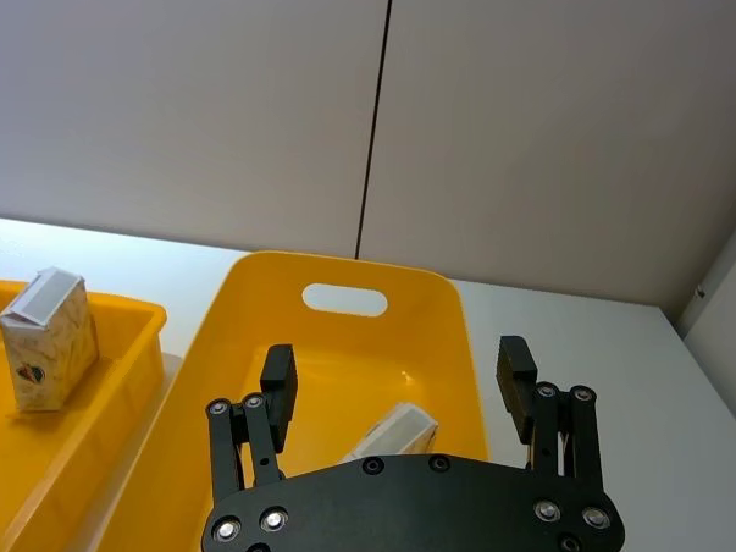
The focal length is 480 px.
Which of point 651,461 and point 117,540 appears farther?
point 651,461

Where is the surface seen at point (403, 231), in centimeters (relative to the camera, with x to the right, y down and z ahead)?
(4.6, -5.7, 61.6)

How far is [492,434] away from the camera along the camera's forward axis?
0.462 meters

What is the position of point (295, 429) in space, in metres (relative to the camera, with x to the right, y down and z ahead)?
(-0.064, 0.138, 0.430)

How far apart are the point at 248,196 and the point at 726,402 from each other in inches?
24.66

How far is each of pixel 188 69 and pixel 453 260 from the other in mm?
385

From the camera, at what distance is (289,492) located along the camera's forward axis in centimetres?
11.3

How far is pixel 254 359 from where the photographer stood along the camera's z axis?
48.0 cm

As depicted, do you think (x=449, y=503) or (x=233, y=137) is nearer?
(x=449, y=503)

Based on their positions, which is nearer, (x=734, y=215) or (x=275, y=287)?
(x=275, y=287)

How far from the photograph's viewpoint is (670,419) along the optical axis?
0.505m

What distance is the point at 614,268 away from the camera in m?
0.638

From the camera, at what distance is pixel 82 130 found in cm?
54.5

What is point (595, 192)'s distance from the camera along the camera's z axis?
56.4 cm

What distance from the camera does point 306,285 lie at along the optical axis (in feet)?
1.498

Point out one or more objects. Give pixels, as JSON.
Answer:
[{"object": "carton", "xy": [396, 426]}]

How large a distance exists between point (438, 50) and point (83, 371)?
1.481 feet

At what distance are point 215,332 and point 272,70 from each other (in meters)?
0.281
